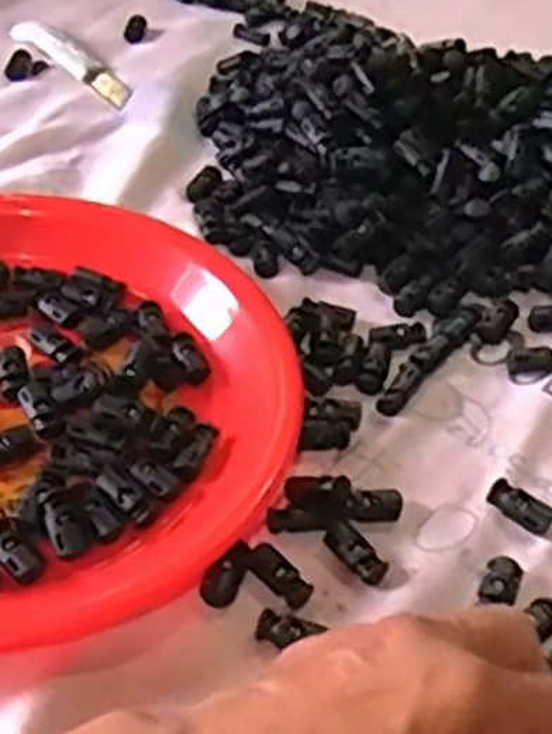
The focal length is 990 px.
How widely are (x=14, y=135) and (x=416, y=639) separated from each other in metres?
0.418

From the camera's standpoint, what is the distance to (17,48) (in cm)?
64.6

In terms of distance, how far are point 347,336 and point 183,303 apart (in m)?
0.090

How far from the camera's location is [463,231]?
51.6cm

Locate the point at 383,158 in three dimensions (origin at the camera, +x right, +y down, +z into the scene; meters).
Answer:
(0.057, -0.111, 0.534)

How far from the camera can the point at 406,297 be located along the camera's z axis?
49.6 centimetres

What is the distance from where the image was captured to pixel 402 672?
0.265 meters

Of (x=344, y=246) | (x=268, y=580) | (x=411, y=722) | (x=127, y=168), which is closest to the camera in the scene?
(x=411, y=722)

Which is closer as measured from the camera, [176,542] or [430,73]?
[176,542]

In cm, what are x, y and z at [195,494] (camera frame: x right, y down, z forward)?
(-3.3, 5.2, 39.7)

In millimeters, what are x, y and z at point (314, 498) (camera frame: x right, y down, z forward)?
(15, 53, 394)

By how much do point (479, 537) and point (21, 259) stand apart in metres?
0.254

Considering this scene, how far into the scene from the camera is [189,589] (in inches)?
14.50

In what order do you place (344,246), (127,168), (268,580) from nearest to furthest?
(268,580) < (344,246) < (127,168)

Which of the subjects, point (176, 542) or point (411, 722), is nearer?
point (411, 722)

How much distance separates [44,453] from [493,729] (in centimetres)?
21.5

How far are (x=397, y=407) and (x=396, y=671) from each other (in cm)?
19.0

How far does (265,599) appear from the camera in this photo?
37.0 centimetres

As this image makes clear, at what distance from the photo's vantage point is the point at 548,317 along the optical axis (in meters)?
0.496

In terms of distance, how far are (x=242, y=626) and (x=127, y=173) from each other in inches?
11.38

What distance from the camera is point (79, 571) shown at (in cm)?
36.8

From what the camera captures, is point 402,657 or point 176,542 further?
point 176,542

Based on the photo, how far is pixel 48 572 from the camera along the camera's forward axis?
36.4cm
